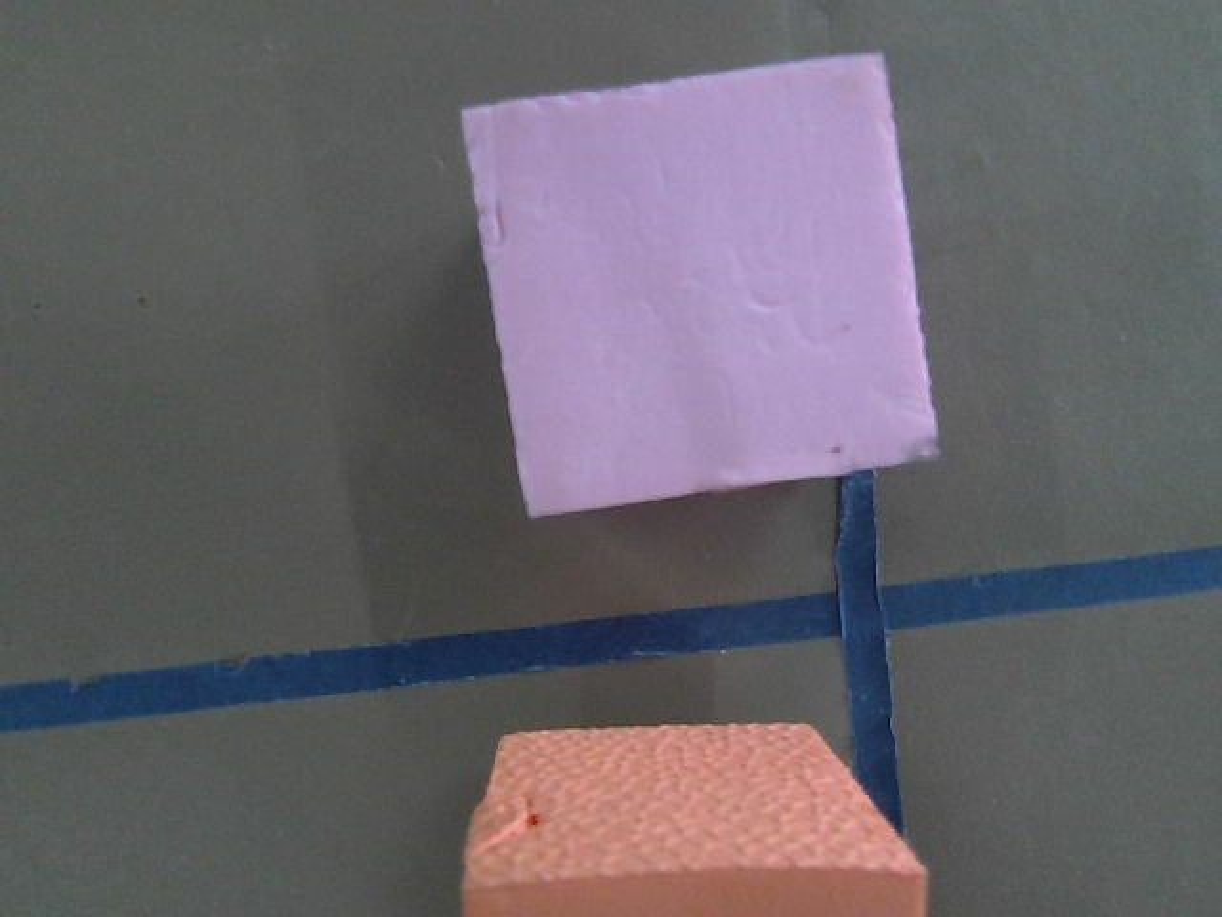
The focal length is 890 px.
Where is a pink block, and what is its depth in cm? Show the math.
Pixel: (697, 249)
Opposite edges: (495, 313), (909, 255)
Size in pixels = sqrt((909 - 495)^2 + (313 - 255)^2) = 418 px
Physical size: about 6.1 cm
Distance = focal length * physical size / size in pixels = 890 * 6.1 / 418 = 13.0 cm
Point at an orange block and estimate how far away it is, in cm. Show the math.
Pixel: (642, 820)
Opposite edges: (472, 820), (884, 820)
Size in pixels = 884 - 472 = 412 px
Physical size: about 5.7 cm
Distance = focal length * physical size / size in pixels = 890 * 5.7 / 412 = 12.3 cm
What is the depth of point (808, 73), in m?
0.128
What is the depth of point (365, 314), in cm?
18.5
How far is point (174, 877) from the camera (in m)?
0.188
